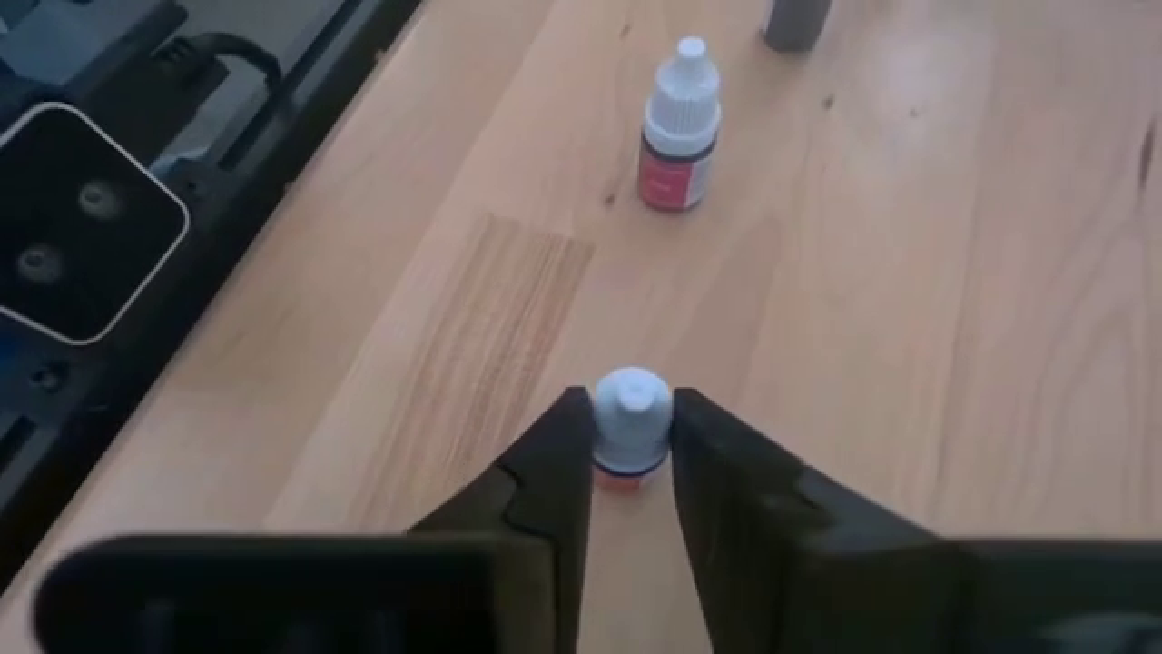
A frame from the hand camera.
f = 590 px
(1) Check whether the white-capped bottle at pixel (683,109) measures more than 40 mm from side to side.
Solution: No.
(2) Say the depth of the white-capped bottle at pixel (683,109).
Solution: 133 mm.
